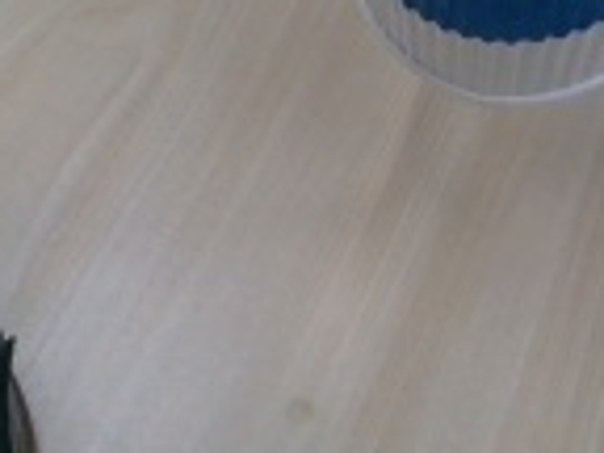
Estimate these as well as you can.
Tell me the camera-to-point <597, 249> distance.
Point <597, 249> is at a depth of 0.232 m.

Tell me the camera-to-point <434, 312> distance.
Point <434, 312> is at a depth of 0.218 m.

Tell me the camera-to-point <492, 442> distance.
Point <492, 442> is at a depth of 0.201 m.

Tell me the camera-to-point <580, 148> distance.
Point <580, 148> is at a depth of 0.250 m.

